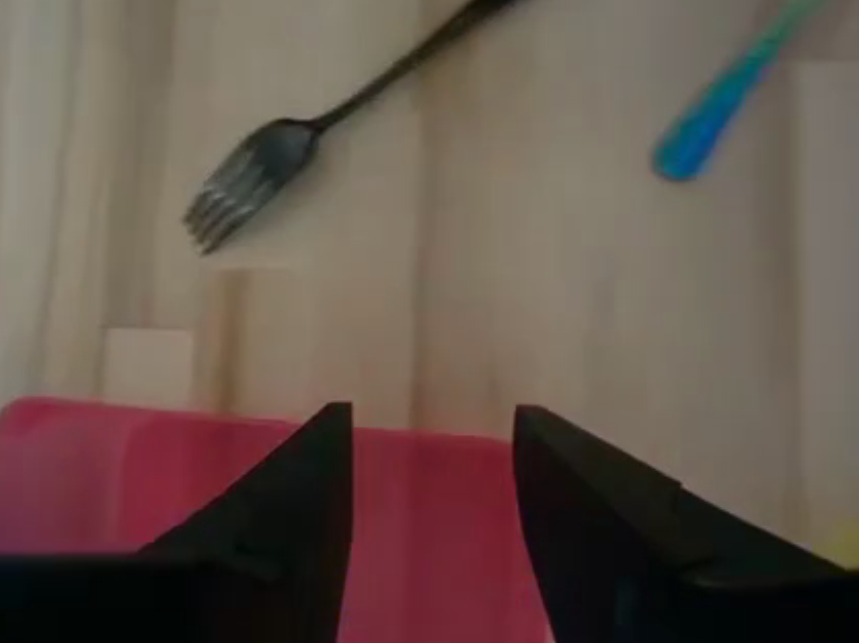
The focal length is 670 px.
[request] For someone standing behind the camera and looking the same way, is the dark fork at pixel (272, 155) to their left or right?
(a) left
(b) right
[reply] a
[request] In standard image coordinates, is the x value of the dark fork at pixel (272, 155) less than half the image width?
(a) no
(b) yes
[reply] b
